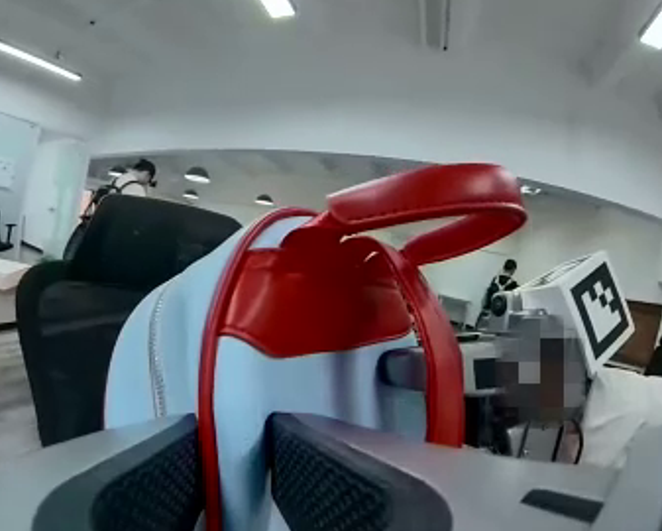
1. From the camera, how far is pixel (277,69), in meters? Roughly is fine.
3.1 m.
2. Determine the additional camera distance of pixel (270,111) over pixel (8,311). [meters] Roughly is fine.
2.6 m.
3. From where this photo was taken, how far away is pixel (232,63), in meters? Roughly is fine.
3.2 m.
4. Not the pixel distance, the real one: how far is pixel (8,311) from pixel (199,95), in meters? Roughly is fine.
3.8 m.
